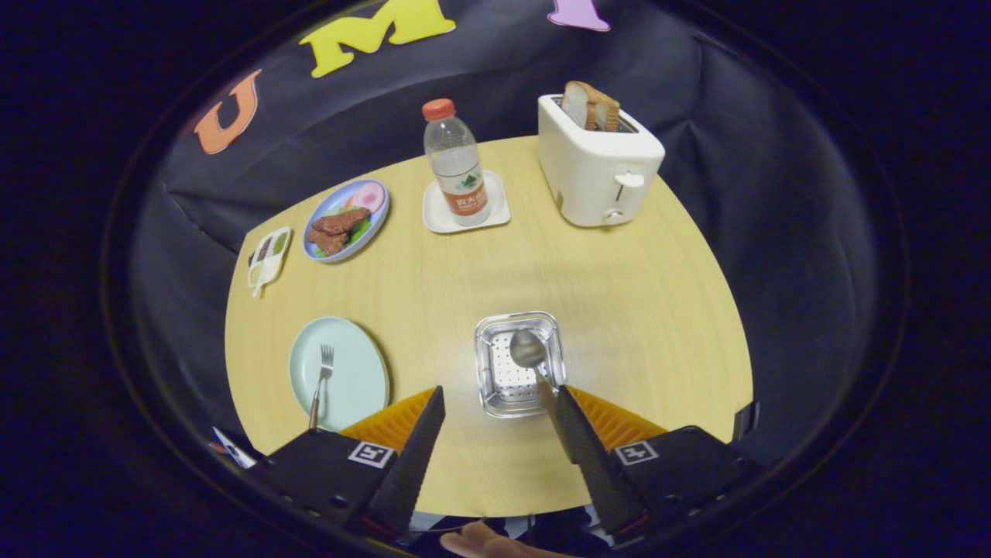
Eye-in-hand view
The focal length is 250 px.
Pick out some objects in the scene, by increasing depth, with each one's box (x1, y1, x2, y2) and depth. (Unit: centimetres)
plastic bottle: [422, 98, 490, 226]; 22.8 cm
white toaster: [537, 95, 665, 227]; 24.7 cm
metal spoon: [509, 329, 575, 463]; 26.7 cm
square metal tray: [475, 311, 567, 418]; 27.2 cm
light green plate: [289, 316, 390, 432]; 28.1 cm
silver fork: [309, 344, 334, 429]; 30.4 cm
brown cooked meat: [306, 229, 349, 256]; 35.8 cm
brown cooked meat: [312, 208, 370, 236]; 37.2 cm
white square plate: [423, 170, 510, 234]; 39.2 cm
blue plate: [300, 179, 389, 263]; 42.6 cm

